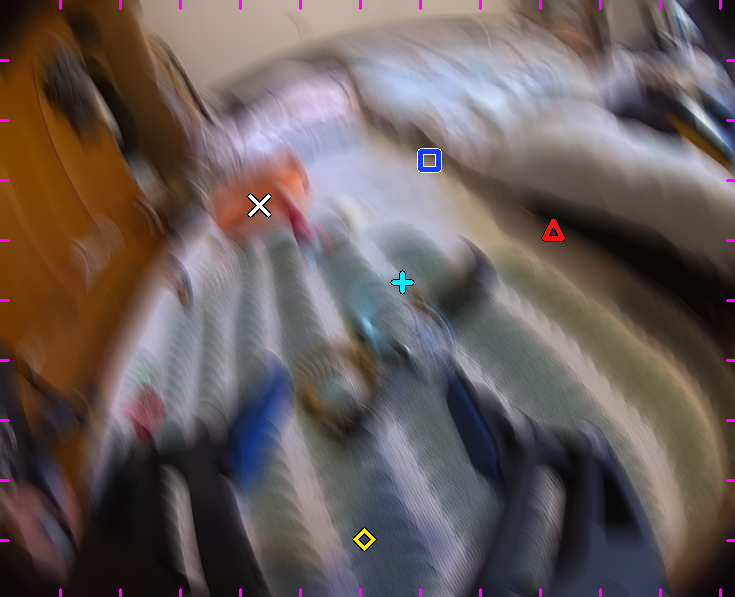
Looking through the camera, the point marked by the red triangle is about 0.253 metres away.
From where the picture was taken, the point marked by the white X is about 0.457 metres away.
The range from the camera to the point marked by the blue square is 0.449 metres.
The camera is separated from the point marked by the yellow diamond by 0.119 metres.
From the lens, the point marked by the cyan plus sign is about 0.236 metres away.
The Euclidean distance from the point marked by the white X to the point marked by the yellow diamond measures 0.486 metres.
